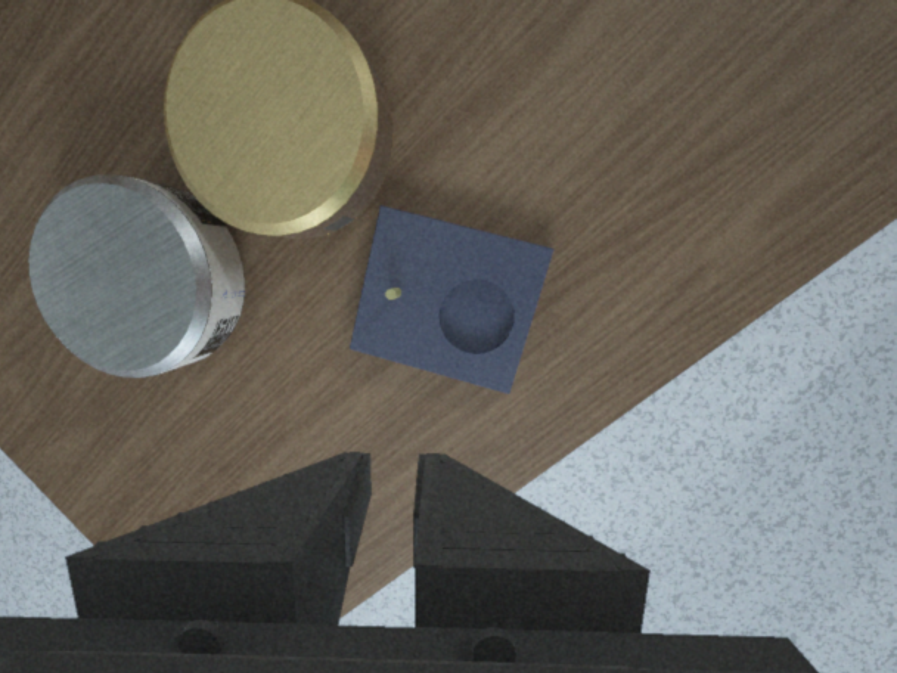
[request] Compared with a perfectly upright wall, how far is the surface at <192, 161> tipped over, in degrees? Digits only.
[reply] 90
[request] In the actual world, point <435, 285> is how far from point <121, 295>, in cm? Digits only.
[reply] 13.1
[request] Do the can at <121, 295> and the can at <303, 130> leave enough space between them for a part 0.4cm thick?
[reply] yep
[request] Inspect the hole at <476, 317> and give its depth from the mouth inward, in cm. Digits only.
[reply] 0.5
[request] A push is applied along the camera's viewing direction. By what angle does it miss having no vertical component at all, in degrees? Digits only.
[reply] 79
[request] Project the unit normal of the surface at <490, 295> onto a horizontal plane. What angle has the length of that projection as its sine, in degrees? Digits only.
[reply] 0
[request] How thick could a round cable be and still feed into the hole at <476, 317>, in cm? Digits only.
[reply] 3.2
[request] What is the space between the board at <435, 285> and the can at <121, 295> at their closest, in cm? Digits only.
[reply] 5.6
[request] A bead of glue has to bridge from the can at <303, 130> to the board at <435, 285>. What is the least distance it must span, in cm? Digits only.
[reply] 0.5
